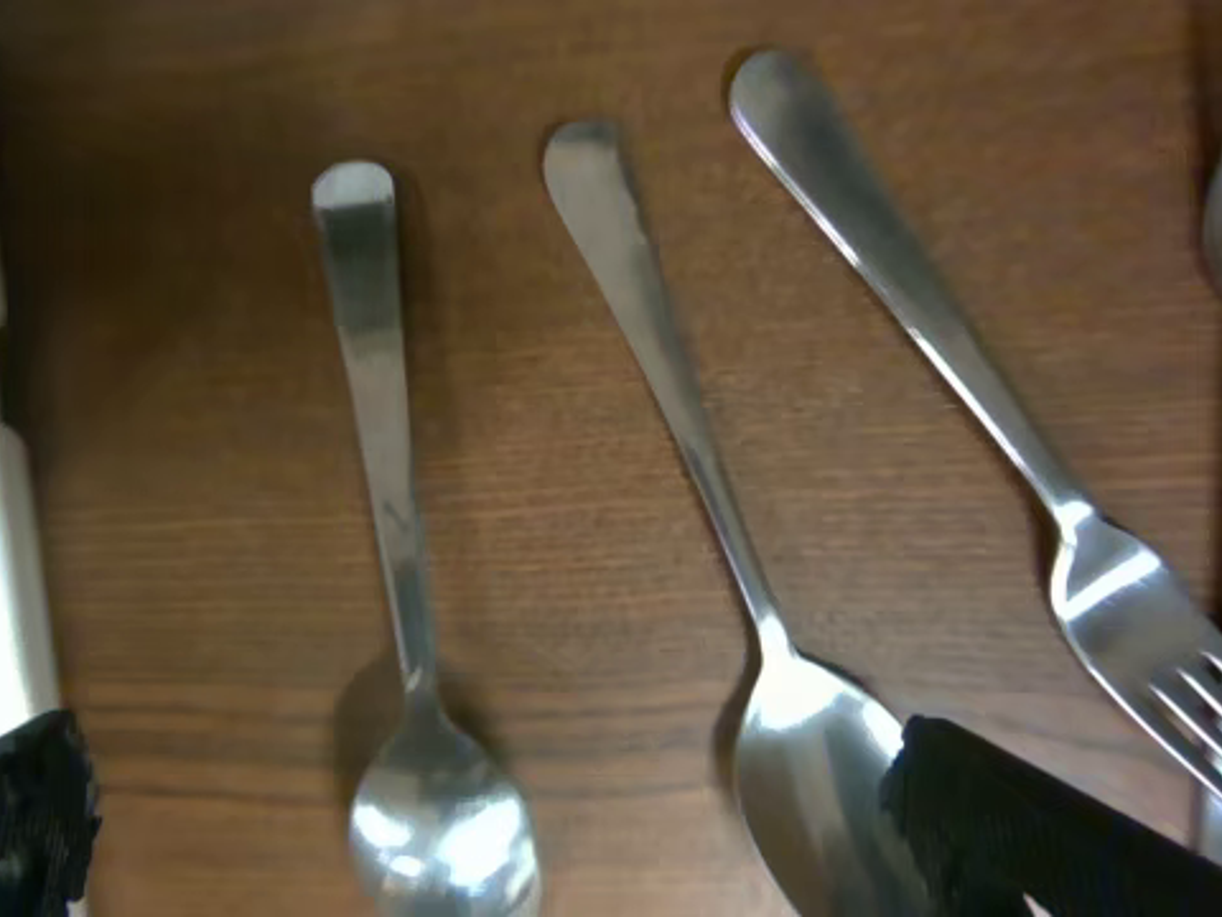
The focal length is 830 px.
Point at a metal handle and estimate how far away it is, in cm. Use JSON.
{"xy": [782, 105], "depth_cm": 18.2}
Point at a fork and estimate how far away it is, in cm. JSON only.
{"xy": [1162, 661], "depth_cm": 17.7}
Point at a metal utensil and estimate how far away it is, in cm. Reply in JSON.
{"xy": [441, 844], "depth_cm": 18.6}
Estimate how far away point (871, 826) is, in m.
0.184
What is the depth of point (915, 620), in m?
0.183
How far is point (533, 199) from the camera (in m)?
0.188
